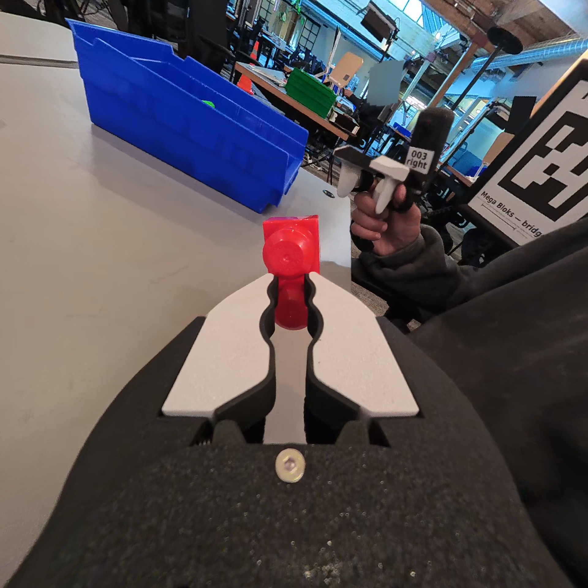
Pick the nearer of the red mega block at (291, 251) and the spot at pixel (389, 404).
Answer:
the spot at pixel (389, 404)
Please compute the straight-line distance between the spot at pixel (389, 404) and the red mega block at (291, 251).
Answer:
~8.3 centimeters
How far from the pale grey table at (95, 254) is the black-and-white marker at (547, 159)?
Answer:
~78.7 centimeters
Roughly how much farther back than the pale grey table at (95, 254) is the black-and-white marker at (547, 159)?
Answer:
~28.7 centimeters
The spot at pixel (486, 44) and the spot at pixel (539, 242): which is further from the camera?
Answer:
the spot at pixel (486, 44)
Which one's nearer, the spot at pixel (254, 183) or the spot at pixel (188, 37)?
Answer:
the spot at pixel (254, 183)
